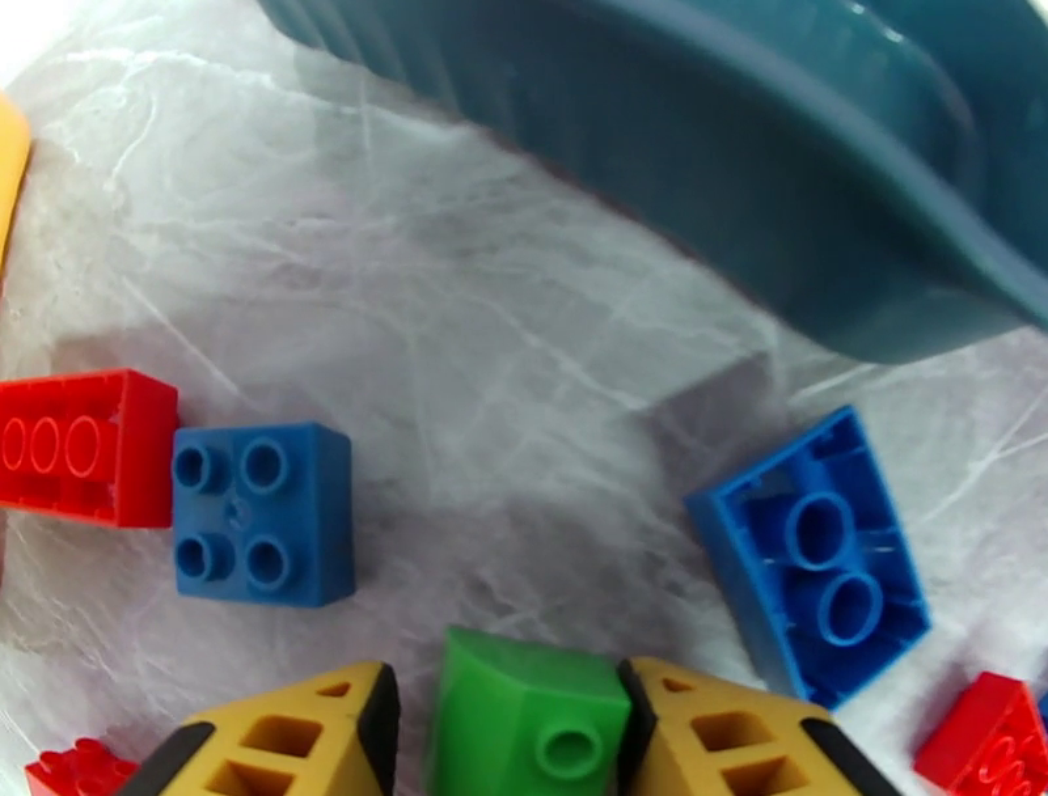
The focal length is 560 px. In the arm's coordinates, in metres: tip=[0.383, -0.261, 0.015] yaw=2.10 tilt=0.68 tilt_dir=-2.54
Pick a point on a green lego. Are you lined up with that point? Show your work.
Green lego: at (524, 712)
Going straight down, the gripper lands at: (521, 680)
Gap right in the image: about 0.002 m
Gap up in the image: about 0.001 m
Image right, in the arm's axes = (cos(yaw), sin(yaw)) = (cos(2.10), sin(2.10)) = (-0.505, 0.863)
Image up, in the arm's axes = (-sin(yaw), cos(yaw)) = (-0.863, -0.505)
Move = gap right * image right + gap up * image up = 0.002 * (-0.505, 0.863) + 0.001 * (-0.863, -0.505) = (-0.002, 0.001) m
Goal = tip + move = (0.383, -0.261) + (-0.002, 0.001) = (0.381, -0.260) m
Length of the move = sqrt((-0.002)^2 + 0.001^2) = 0.002 m
Lined up (within 0.02 m)? 0.002 < 0.02, so yes
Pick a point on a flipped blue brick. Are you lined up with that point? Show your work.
Flipped blue brick: at (808, 557)
Going straight down, the gripper lands at: (521, 680)
Gap right in the image: about 0.049 m
Gap up in the image: about 0.021 m
Image right, in the arm's axes = (cos(yaw), sin(yaw)) = (cos(2.10), sin(2.10)) = (-0.505, 0.863)
Image up, in the arm's axes = (-sin(yaw), cos(yaw)) = (-0.863, -0.505)
Move = gap right * image right + gap up * image up = 0.049 * (-0.505, 0.863) + 0.021 * (-0.863, -0.505) = (-0.043, 0.032) m
Goal = tip + move = (0.383, -0.261) + (-0.043, 0.032) = (0.340, -0.229) m
Length of the move = sqrt((-0.043)^2 + 0.032^2) = 0.054 m
Lined up (within 0.02 m)? 0.054 >= 0.02, so no
